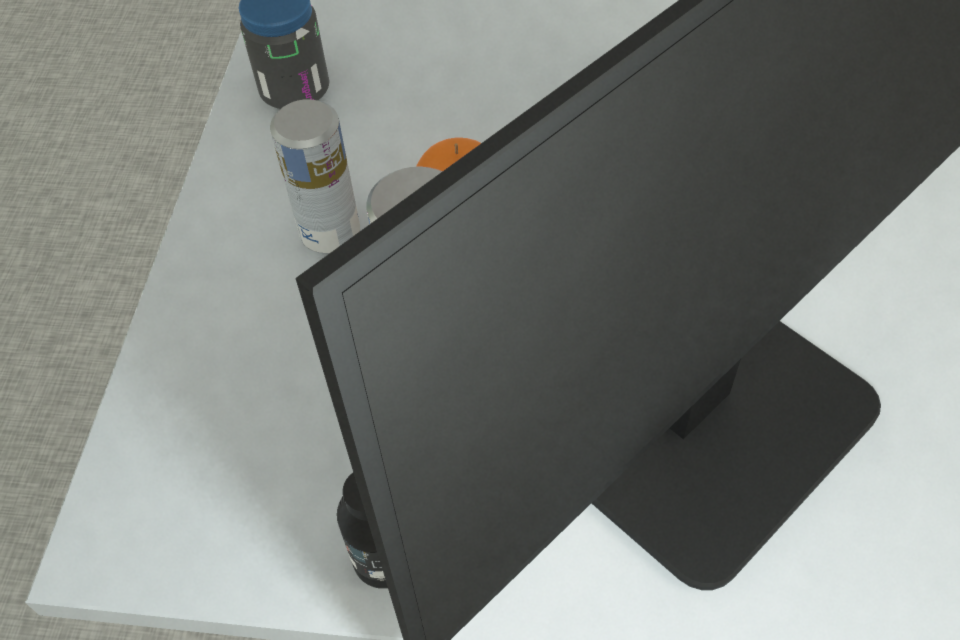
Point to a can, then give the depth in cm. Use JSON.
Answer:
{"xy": [316, 173], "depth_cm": 79.4}

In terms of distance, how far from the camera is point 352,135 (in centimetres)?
96.0

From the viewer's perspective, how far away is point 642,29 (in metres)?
0.35

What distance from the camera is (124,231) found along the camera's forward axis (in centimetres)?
206.2

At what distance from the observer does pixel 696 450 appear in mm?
747

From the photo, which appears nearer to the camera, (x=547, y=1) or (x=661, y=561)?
(x=661, y=561)

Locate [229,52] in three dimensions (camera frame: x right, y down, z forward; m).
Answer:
(-0.580, -0.619, 2.367)

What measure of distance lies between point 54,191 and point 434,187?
2.04 m

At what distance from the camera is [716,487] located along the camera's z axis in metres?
0.73

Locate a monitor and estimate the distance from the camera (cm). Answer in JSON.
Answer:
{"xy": [630, 297], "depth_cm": 46.9}

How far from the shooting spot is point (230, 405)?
0.79 meters

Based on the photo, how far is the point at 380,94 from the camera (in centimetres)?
99.1

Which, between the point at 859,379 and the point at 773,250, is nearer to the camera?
the point at 773,250

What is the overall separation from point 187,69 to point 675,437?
6.228 ft

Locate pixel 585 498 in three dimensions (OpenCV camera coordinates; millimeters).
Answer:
(64, 108, 616)

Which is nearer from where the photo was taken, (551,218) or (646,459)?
(551,218)

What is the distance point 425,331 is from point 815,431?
0.49 metres

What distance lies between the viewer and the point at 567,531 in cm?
72.5

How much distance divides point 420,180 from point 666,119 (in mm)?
407
